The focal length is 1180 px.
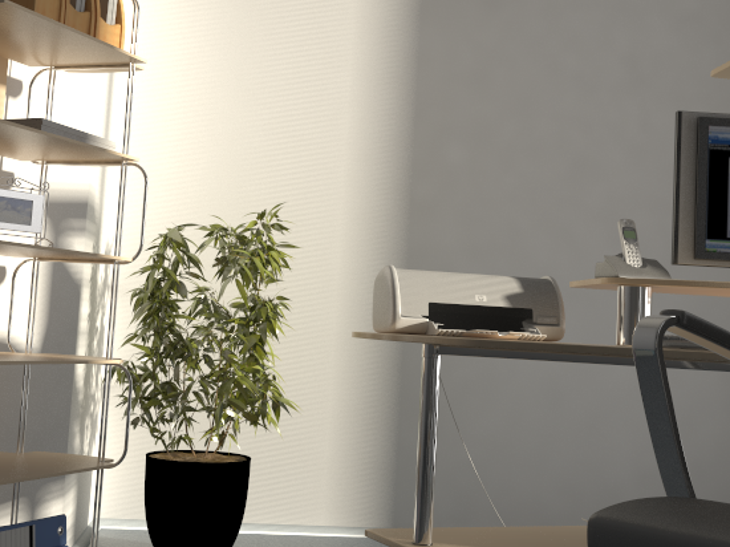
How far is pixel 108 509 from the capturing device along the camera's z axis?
4.21 m

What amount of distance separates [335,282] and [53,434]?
51.2 inches

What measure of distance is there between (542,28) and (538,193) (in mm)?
634

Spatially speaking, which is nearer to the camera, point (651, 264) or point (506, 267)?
point (651, 264)

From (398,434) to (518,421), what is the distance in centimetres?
45

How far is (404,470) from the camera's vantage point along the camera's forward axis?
14.2ft

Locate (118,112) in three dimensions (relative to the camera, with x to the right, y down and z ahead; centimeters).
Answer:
(-85, -56, 405)

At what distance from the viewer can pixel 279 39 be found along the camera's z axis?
4.34m

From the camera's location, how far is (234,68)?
4314 millimetres

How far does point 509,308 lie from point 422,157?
1.59 m

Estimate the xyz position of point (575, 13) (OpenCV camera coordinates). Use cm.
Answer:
(81, -100, 446)

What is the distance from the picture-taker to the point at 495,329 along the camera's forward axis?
9.21 ft

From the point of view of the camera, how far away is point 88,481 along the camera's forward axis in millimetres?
3968

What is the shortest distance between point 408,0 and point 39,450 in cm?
215

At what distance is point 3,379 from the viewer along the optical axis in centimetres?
314

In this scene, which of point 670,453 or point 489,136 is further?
point 489,136

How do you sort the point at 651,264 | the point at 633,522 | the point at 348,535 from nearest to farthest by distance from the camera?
1. the point at 633,522
2. the point at 651,264
3. the point at 348,535

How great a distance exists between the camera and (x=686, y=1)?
450 cm

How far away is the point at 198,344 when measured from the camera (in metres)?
3.67

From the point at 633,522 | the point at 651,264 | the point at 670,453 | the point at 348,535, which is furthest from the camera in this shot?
the point at 348,535

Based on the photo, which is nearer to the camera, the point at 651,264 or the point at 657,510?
the point at 657,510

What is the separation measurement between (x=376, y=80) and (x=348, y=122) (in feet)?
0.63

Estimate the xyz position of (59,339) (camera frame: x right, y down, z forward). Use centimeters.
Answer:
(-86, 18, 336)
